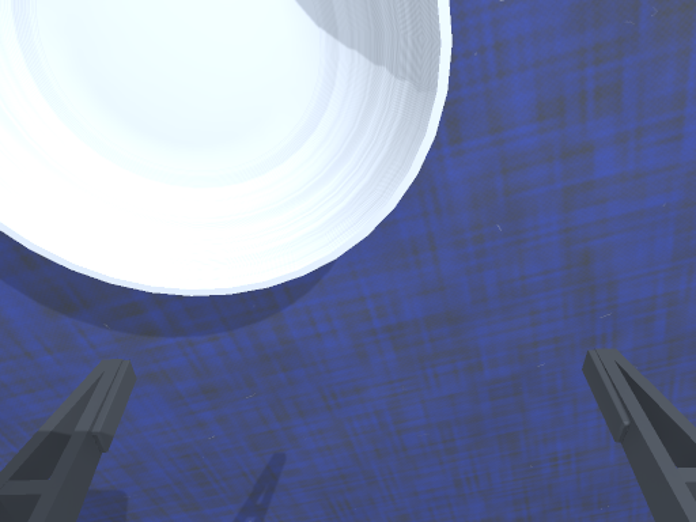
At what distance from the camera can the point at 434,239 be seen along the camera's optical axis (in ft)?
0.75

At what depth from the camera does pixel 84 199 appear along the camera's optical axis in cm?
19.2

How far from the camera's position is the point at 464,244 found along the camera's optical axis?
229 mm

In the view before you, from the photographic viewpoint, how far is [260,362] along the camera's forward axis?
26.4 centimetres

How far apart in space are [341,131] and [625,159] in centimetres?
10.9

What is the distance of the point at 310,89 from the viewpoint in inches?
7.24

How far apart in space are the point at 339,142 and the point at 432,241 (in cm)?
6.3

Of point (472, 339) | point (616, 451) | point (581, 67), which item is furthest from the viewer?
point (616, 451)

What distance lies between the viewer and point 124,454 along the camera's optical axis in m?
0.30

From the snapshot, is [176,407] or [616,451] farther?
[616,451]

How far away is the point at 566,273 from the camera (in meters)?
0.24

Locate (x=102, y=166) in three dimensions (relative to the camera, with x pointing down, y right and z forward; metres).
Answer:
(-0.032, -0.084, 0.193)

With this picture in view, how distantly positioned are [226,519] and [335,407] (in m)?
0.12

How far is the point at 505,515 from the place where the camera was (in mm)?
358

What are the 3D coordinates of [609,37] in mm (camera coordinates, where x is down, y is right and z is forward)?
(-73, 85, 183)

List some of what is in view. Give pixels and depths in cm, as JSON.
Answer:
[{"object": "bowl", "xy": [212, 132], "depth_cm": 19.1}]

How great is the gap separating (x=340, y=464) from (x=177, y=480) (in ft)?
0.30

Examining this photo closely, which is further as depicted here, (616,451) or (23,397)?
(616,451)
